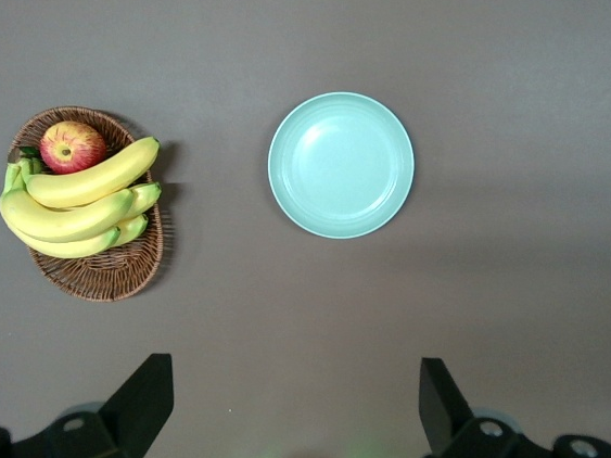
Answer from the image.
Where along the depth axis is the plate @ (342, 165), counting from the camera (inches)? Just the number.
23.3
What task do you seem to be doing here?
It looks like I may be about to move fruit from the basket to the plate, though nothing has been picked up yet.
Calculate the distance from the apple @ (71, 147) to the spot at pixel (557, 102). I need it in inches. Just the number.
25.6
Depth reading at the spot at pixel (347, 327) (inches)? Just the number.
25.6
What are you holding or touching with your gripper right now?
Nothing; the gripper is open and empty.
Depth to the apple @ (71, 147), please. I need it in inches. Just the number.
21.6
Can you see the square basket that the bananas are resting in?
The bananas are resting in a basket, but it is round rather than square.
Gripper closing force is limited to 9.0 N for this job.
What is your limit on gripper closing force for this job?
9.0 N
